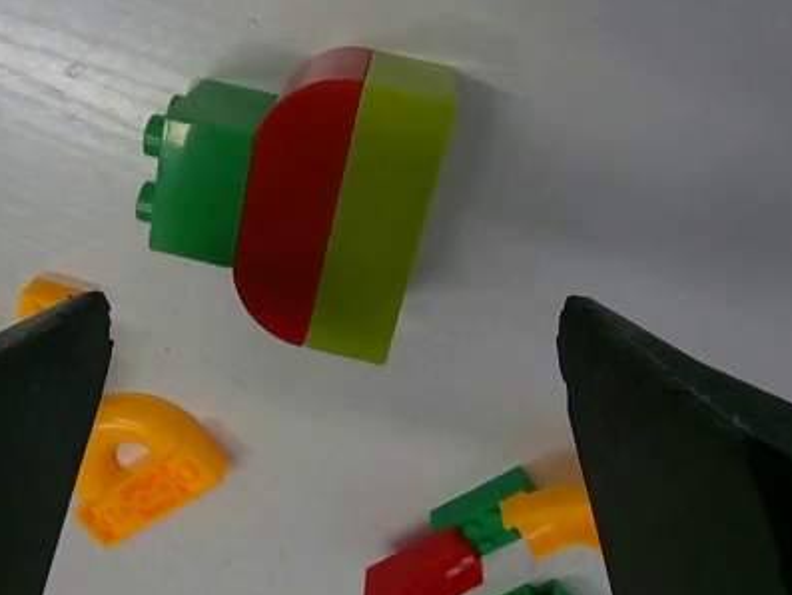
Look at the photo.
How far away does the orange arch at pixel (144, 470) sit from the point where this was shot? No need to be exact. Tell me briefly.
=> About 9 in.
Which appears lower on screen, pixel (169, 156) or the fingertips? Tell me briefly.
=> The fingertips are lower in the photo.
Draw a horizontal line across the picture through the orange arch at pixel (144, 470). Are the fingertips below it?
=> No.
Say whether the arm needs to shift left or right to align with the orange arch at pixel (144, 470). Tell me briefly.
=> left
